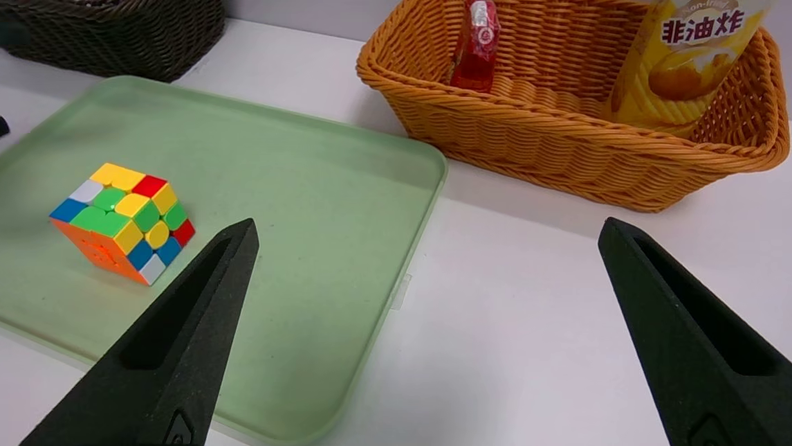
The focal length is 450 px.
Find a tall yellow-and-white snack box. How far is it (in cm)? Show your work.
Pixel: (686, 59)
Edges: (638, 30), (723, 79)
Span in the image = √((723 - 638)² + (79 - 30)²) = 98 px
Physical span ≈ 6.4 cm
Distance from the camera = focal length · physical span / span in the image = 450 · 6.4 / 98 = 29.4 cm
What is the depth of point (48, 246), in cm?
34.9
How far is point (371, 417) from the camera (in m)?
0.267
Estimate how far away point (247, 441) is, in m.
0.259
